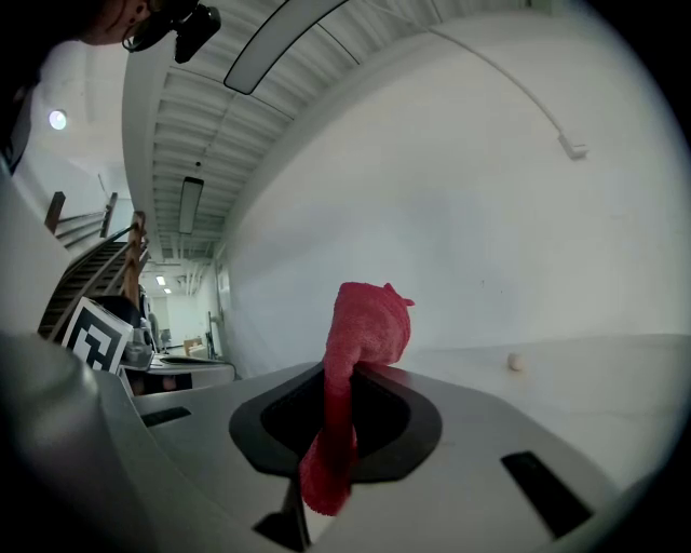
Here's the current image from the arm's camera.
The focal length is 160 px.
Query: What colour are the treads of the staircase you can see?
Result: The stair treads look dark, close to black.
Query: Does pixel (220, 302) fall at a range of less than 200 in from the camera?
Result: yes
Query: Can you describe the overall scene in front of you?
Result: I'm in a bright indoor space with white walls, a ribbed ceiling and long light fixtures, seen through a fisheye lens. A piece of fabric is near the middle of my view, in front of a dark opening on a grey surface. On the left there are stairs with railings and a board with a black-and-white square pattern.
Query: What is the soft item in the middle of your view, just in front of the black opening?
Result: It's a bunched-up cloth.
